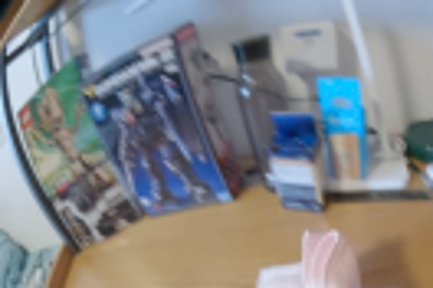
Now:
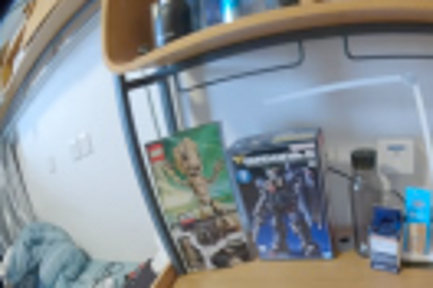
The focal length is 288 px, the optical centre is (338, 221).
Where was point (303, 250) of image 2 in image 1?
[191, 195]
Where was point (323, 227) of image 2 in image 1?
[207, 158]
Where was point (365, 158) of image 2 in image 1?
[253, 46]
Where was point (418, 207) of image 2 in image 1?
[341, 108]
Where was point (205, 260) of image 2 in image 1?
[91, 230]
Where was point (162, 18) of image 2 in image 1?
out of view
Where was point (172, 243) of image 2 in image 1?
[58, 219]
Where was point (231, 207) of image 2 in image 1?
[100, 157]
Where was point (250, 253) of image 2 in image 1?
[136, 210]
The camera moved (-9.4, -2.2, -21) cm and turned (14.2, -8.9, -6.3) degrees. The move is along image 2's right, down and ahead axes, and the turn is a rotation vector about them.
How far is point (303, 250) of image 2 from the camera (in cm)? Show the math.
In image 1: (191, 195)
Lens distortion: too large to triangulate
Depth by eye: about 69.1 cm
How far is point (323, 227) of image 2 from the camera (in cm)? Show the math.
In image 1: (207, 158)
Lens distortion: too large to triangulate
Depth by eye: about 65.0 cm
